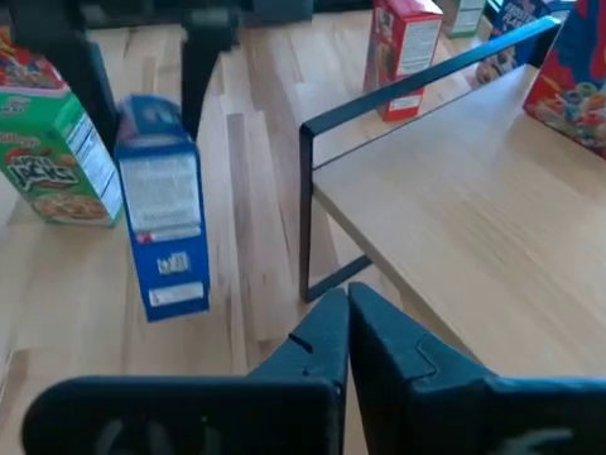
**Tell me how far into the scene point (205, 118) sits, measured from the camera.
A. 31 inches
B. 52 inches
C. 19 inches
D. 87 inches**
C

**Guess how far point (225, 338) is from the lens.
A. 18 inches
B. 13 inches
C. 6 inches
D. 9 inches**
B

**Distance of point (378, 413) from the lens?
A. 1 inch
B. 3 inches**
B

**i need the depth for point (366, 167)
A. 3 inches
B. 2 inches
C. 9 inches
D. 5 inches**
C

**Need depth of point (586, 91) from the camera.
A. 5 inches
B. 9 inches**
B

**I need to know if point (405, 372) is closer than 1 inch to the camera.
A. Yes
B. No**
B

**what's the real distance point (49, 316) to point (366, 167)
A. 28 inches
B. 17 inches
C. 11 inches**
C

